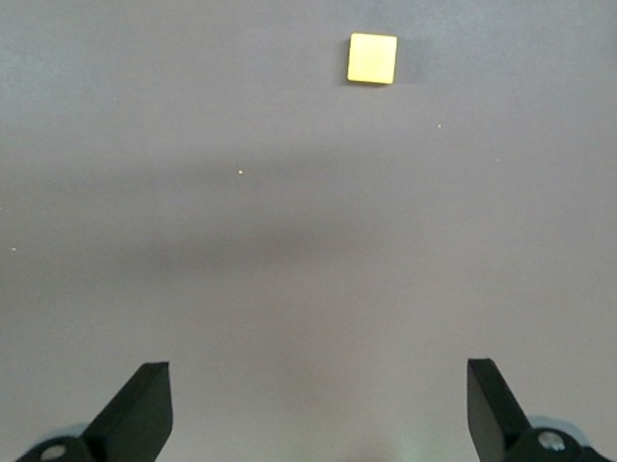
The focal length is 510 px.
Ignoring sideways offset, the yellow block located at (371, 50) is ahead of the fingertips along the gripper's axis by 15.7 in.
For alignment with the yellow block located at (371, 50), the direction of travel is right.
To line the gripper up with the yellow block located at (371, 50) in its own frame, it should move 1.3 in to the right and 6.3 in up.
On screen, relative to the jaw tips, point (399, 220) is higher.
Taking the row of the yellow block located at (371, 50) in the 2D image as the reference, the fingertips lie below it.
